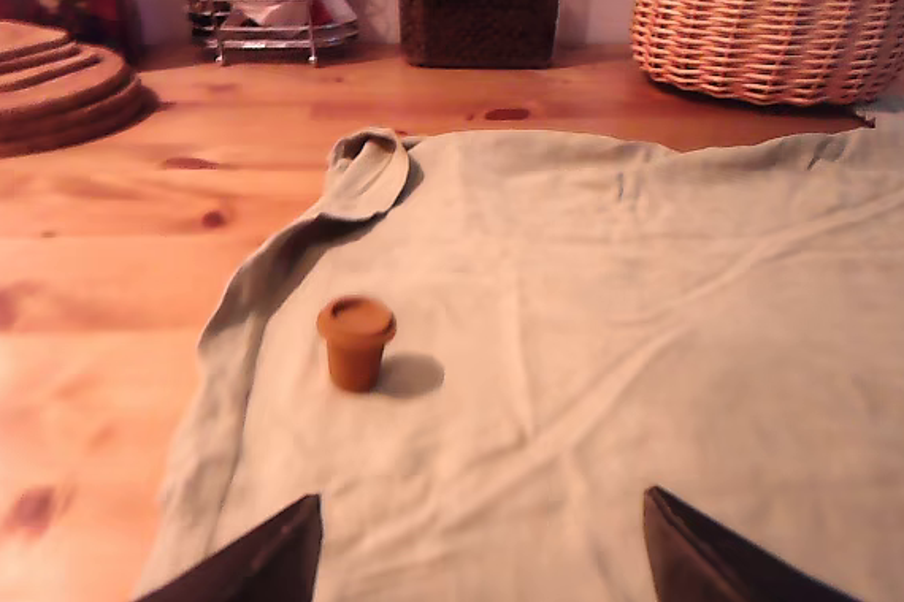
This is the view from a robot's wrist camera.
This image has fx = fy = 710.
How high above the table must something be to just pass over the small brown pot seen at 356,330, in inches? 1.3
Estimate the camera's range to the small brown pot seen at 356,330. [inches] 10.6
